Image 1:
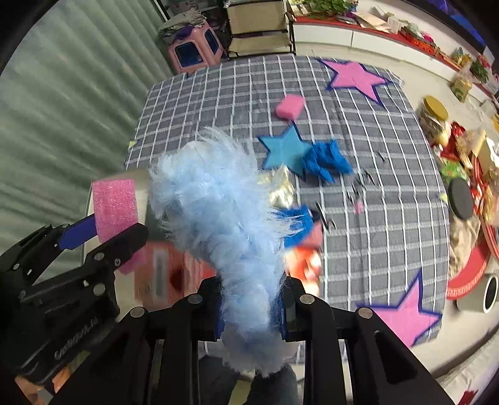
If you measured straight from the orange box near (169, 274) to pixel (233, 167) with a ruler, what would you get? I'd say 169 mm.
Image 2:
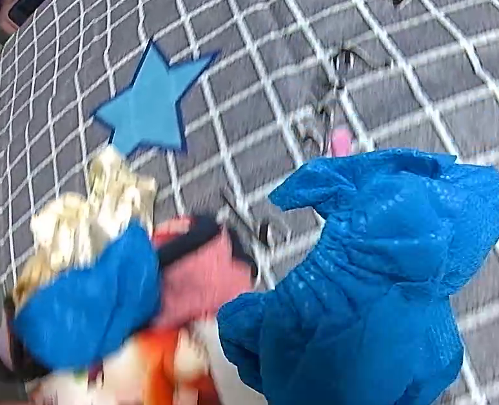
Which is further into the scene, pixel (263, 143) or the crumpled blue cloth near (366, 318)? It would be pixel (263, 143).
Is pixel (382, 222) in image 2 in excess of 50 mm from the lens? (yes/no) yes
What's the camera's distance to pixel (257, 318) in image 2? Estimated at 85 mm.
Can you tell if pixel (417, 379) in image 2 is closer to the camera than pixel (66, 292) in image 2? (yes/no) yes
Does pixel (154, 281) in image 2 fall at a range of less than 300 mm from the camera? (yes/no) yes
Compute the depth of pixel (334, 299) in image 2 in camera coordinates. 65 mm from the camera.
